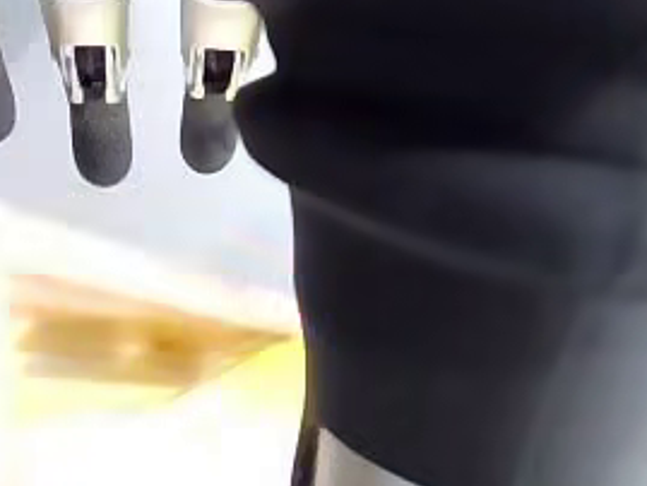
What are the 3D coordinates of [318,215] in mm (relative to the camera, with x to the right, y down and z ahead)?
(-1, -2, 65)

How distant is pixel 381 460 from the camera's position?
70mm

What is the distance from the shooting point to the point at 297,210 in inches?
2.73

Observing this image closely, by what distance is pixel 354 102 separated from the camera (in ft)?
0.192

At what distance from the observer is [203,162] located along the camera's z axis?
0.190 metres

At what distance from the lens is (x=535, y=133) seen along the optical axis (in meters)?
0.055

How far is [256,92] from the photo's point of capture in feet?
0.224

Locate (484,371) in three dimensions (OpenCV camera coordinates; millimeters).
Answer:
(13, 11, 62)

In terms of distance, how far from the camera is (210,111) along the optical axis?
173 mm

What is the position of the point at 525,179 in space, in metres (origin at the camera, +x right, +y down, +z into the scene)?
(0.014, -0.005, 0.055)

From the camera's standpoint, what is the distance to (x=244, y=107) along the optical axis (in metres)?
0.070

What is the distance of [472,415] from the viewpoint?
0.064m
